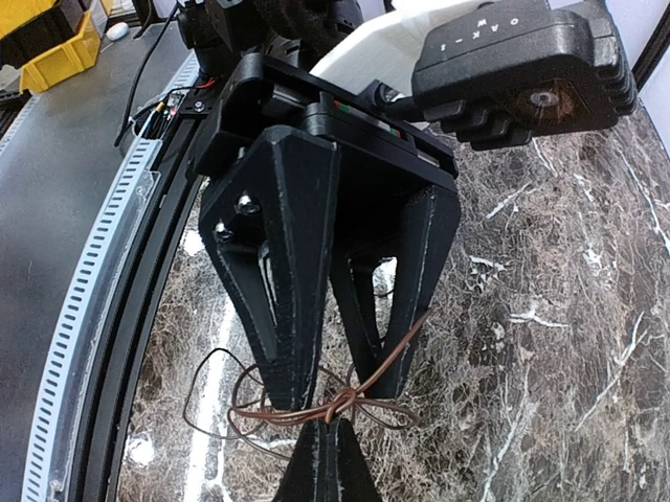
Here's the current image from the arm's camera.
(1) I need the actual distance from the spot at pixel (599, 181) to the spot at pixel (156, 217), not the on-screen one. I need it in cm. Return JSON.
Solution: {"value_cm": 56.2}
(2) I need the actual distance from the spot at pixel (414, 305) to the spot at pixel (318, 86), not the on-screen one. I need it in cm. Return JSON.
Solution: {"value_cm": 7.8}
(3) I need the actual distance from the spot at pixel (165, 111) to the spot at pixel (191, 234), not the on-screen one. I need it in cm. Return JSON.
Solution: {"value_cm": 21.3}
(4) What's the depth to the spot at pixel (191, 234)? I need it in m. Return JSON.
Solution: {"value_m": 0.360}
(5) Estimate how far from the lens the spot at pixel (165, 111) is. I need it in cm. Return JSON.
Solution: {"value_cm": 44.3}
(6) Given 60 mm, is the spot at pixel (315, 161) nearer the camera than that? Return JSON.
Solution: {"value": false}
